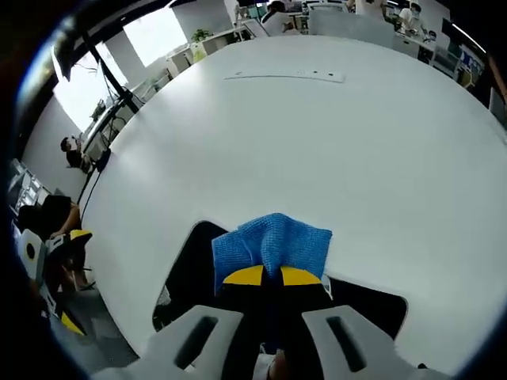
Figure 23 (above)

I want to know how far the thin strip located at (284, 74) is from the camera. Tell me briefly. Roughly 11.9 inches.
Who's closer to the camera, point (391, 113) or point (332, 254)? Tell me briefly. Point (332, 254), I think.
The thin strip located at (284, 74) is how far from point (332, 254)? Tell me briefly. My estimate is 14.2 inches.
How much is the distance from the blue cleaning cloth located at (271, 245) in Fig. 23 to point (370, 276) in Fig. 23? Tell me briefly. I'd say 3.7 inches.
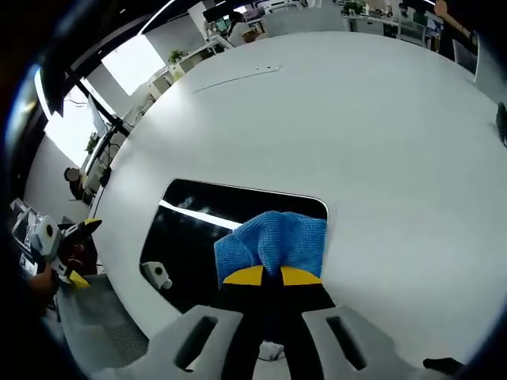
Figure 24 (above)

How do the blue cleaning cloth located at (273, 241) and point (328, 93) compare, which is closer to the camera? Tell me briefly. The nearer one is the blue cleaning cloth located at (273, 241).
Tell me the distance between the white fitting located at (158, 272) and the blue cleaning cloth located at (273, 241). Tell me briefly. About 6.7 inches, straight-line.
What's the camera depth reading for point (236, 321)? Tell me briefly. 2.0 inches.
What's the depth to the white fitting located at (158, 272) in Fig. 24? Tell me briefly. It's 6.6 inches away.
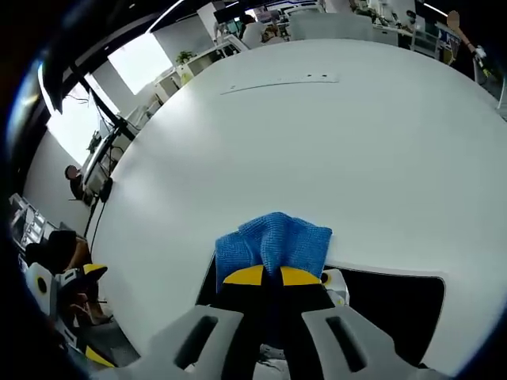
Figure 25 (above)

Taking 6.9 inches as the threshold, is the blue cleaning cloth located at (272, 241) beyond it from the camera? nope
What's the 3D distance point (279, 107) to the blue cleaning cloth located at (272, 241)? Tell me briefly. About 9.1 inches.
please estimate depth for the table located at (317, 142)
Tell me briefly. Somewhere near 7.5 inches.
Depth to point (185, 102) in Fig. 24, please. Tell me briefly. It's about 16.6 inches away.
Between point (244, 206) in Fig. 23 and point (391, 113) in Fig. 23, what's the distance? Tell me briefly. That's roughly 10.7 inches.
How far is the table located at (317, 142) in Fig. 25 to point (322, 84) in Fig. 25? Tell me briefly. Somewhere around 7.0 inches.
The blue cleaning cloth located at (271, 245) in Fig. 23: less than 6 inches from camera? yep
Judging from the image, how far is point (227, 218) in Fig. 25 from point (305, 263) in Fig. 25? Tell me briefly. Best guess: 4.0 inches.
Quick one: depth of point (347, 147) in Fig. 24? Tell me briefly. 6.6 inches or so.
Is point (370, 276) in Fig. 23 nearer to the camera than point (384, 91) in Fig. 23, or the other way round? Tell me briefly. Point (370, 276) in Fig. 23 is closer to the camera.
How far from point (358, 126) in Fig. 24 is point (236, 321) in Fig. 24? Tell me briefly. Around 8.9 inches.
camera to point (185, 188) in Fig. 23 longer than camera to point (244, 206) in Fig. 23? yep
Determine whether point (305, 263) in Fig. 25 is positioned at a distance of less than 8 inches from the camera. yep
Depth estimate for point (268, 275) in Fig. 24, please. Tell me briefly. Estimated at 4.0 inches.
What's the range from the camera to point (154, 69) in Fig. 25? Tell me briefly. I'd estimate 120.6 inches.
